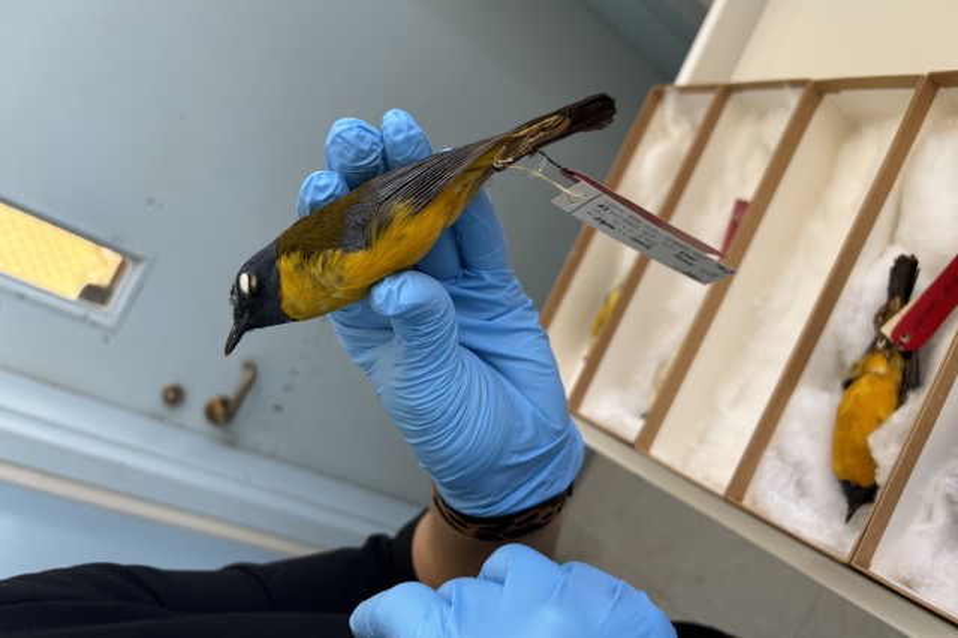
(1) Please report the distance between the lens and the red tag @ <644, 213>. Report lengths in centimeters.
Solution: 40.3
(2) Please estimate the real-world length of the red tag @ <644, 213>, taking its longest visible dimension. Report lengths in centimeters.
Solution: 6.7
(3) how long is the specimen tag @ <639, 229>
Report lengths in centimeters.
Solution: 7.2
